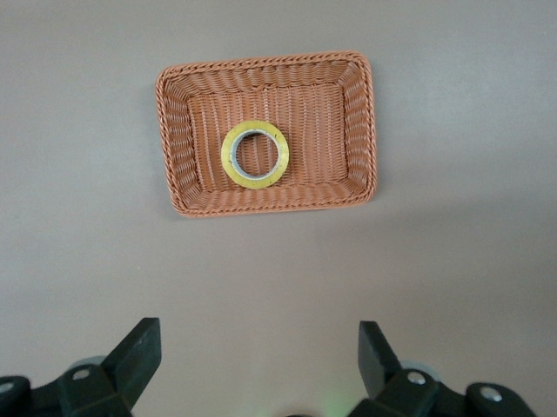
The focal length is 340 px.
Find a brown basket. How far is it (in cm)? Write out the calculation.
Location: (316, 95)
Edge pixels: (162, 142), (375, 126)
Size in pixels = √((375 − 162)² + (142 − 126)²) = 214 px
Physical size ≈ 34.6 cm
Distance from the camera = focal length × physical size ÷ size in pixels = 340 × 34.6 ÷ 214 = 55.0 cm
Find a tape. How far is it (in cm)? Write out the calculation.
Location: (248, 128)
Edge pixels: (255, 120), (255, 188)
Size in pixels = 188 − 120 = 68 px
Physical size ≈ 11.3 cm
Distance from the camera = focal length × physical size ÷ size in pixels = 340 × 11.3 ÷ 68 = 56.5 cm
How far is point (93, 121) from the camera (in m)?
0.606
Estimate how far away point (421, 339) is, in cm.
66.2
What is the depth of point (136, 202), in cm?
62.8
